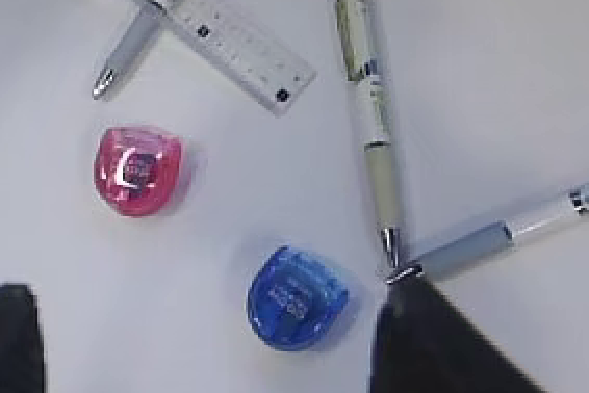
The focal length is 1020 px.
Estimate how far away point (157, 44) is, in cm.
50.3
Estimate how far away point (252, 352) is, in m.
0.443
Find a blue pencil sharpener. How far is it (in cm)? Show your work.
Location: (298, 296)
Opposite edges: (265, 342), (322, 260)
Size in the image = √((322 − 265)² + (342 − 260)²) = 100 px
Physical size ≈ 4.4 cm
Distance from the camera = focal length × physical size / size in the image = 1020 × 4.4 / 100 = 44.9 cm
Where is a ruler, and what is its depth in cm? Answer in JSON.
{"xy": [205, 21], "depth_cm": 50.0}
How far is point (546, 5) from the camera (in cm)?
47.9
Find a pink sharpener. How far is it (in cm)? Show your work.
Location: (136, 167)
Opposite edges: (138, 127), (138, 215)
Size in the image = 215 − 127 = 88 px
Physical size ≈ 4.1 cm
Distance from the camera = focal length × physical size / size in the image = 1020 × 4.1 / 88 = 47.5 cm
